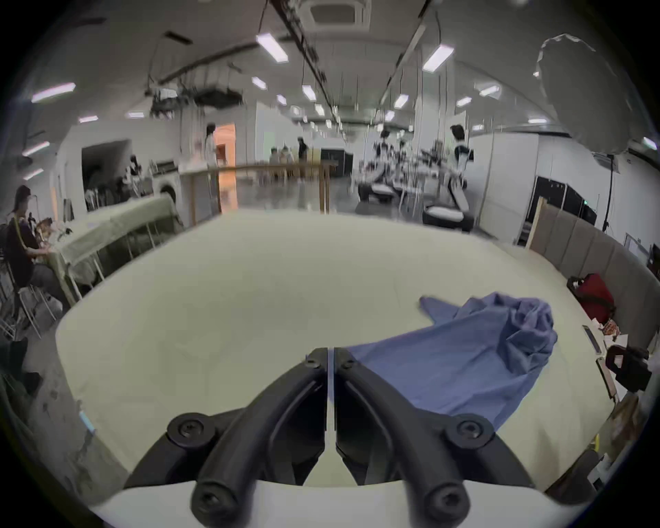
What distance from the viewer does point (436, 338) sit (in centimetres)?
29.1

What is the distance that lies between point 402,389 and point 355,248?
0.48 meters

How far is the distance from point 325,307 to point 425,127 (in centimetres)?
621.1

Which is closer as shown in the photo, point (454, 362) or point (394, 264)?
point (454, 362)

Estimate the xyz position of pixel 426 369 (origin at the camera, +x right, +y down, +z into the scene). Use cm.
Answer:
(14.7, 15.9, 24.8)

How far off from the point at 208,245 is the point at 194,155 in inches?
296.58

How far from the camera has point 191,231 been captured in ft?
2.50

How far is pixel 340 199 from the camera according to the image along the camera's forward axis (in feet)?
13.23

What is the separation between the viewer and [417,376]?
0.24 meters

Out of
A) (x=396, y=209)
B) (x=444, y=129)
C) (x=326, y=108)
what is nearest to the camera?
(x=396, y=209)

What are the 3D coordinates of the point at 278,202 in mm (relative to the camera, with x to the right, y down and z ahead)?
(-1036, -1243, 3739)

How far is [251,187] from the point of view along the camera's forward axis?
5580mm

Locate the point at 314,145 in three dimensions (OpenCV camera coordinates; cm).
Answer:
(-64.1, -478.4, 692.5)

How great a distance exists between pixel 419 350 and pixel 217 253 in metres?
0.61

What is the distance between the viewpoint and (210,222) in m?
0.88

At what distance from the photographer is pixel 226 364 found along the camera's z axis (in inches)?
9.49

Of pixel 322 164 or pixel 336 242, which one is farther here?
pixel 322 164

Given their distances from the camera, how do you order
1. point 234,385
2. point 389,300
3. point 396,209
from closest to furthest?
point 234,385
point 389,300
point 396,209

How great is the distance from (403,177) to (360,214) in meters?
2.33

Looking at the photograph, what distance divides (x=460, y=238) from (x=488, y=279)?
1.479ft

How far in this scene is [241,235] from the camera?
711 millimetres

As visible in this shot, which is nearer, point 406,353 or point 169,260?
point 406,353

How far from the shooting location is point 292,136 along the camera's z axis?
22.124ft
